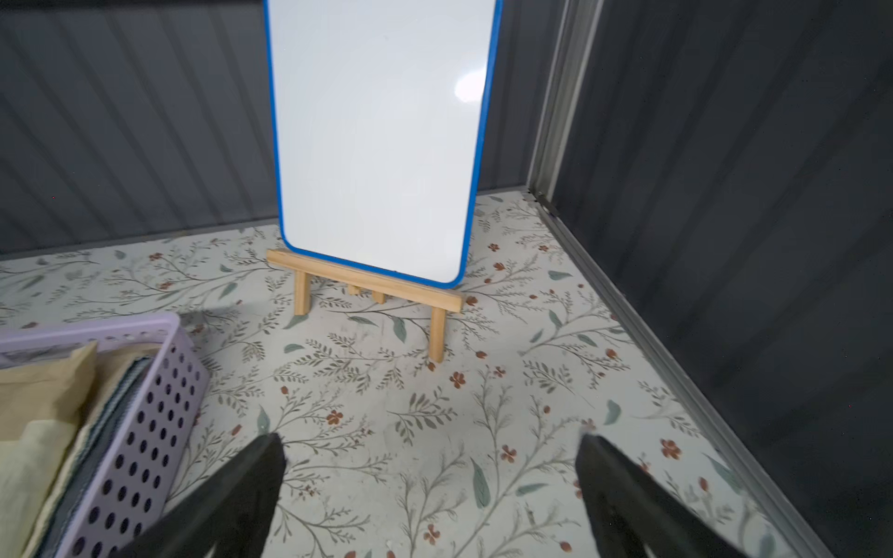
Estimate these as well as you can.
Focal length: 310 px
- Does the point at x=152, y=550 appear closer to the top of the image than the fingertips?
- No.
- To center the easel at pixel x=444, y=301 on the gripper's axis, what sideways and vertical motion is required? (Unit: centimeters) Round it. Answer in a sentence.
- The alignment correction needed for the easel at pixel x=444, y=301 in gripper coordinates is 1 cm right and 6 cm down.
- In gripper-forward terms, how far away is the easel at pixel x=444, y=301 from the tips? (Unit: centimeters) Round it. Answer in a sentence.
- The approach depth from the fingertips to the easel at pixel x=444, y=301 is about 19 cm.
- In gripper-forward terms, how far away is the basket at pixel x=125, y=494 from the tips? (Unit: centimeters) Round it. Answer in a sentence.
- The approach depth from the fingertips to the basket at pixel x=125, y=494 is about 7 cm.
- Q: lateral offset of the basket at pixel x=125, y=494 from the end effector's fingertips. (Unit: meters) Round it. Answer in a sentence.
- Relative to the jaws, the side-to-side position of the basket at pixel x=125, y=494 is 0.23 m left.
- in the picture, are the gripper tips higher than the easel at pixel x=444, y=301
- No.
